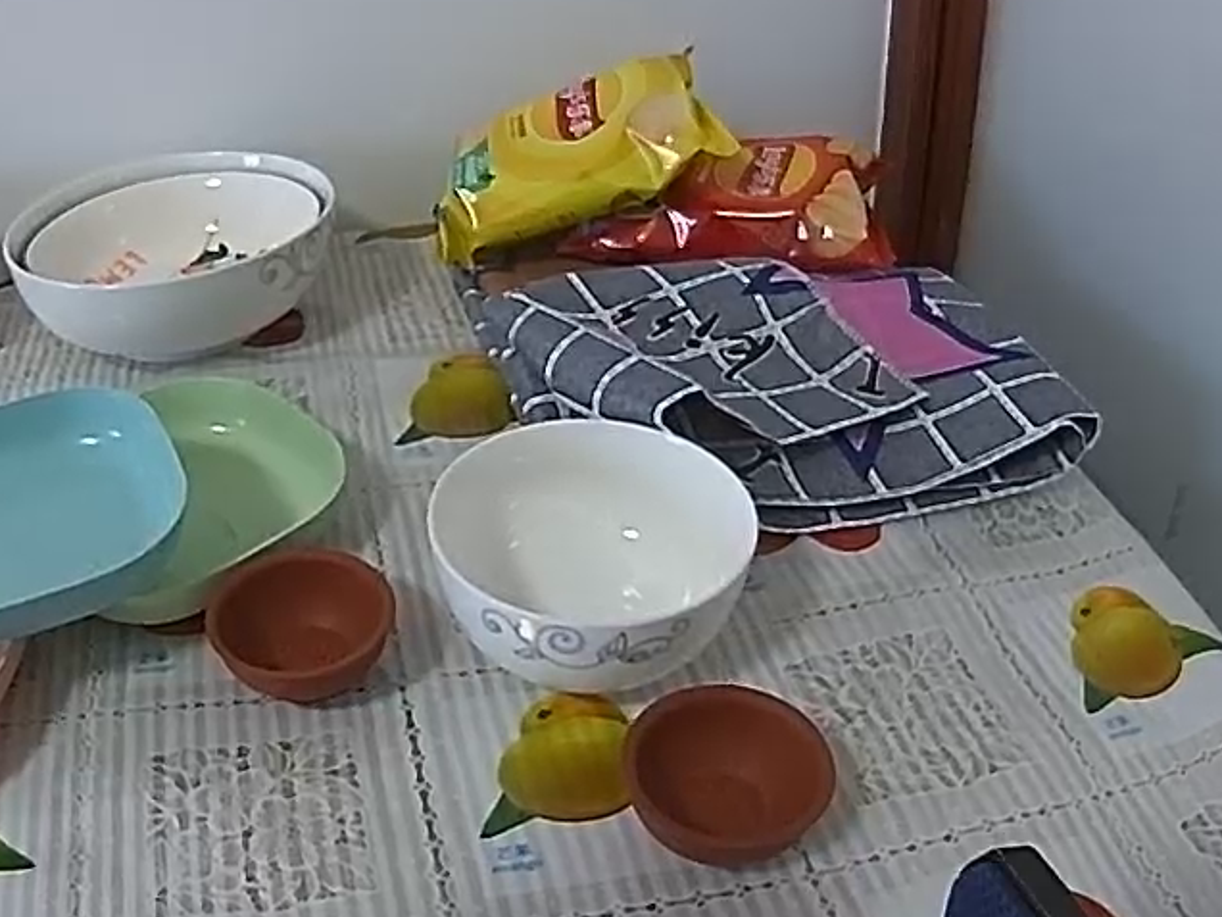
Euclidean the small brown dish at (725, 768)–the yellow chip bag at (617, 135) ... 15.9 inches
shallower of the yellow chip bag at (617, 135) and the white bowl at (586, 543) ... the white bowl
real length of the yellow chip bag at (617, 135) ... 6.7 inches
